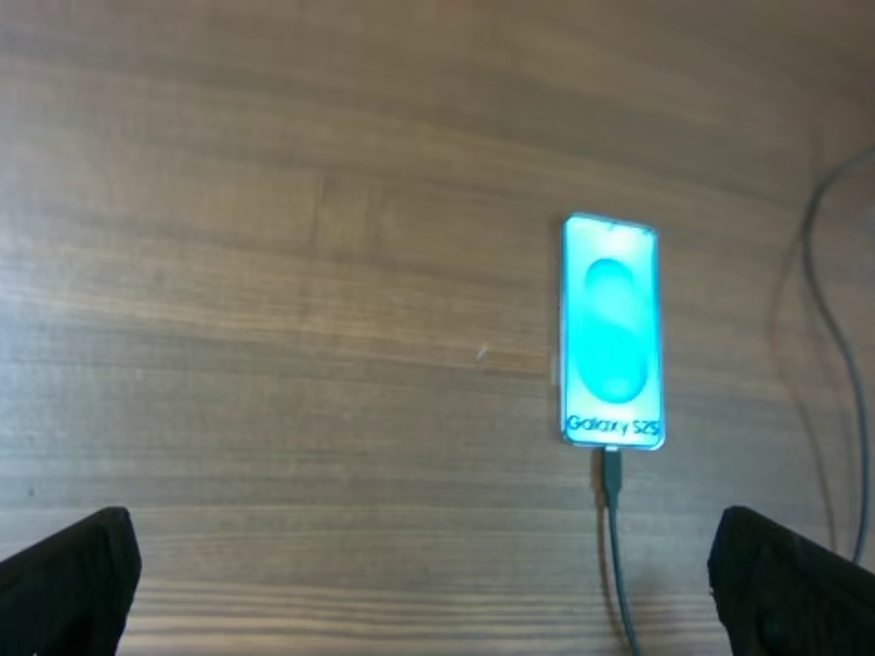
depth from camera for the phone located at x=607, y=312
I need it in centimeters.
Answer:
Depth: 37.7 cm.
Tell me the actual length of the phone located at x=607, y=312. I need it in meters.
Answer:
It's about 0.147 m long.
